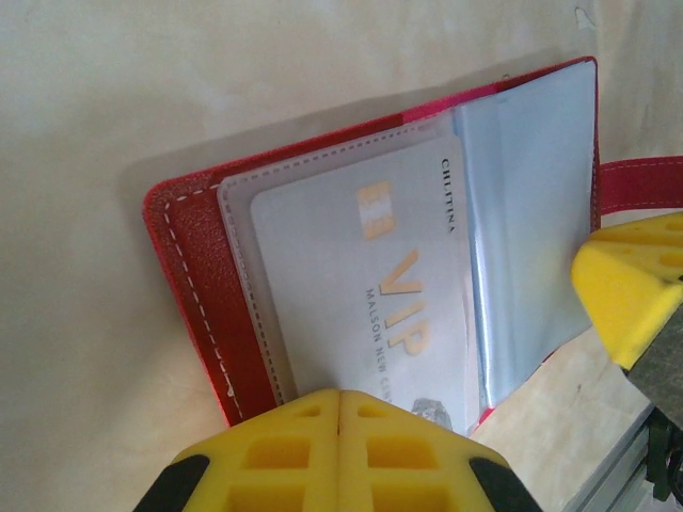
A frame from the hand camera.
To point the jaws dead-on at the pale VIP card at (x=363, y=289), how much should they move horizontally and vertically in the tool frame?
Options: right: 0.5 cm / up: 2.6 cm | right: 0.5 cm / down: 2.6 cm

right: 0.5 cm / up: 2.6 cm

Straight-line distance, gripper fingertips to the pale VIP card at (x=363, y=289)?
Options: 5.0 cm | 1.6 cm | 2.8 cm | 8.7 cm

2.8 cm

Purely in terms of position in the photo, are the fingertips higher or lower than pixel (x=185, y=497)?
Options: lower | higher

higher

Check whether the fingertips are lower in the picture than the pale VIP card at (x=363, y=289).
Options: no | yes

yes

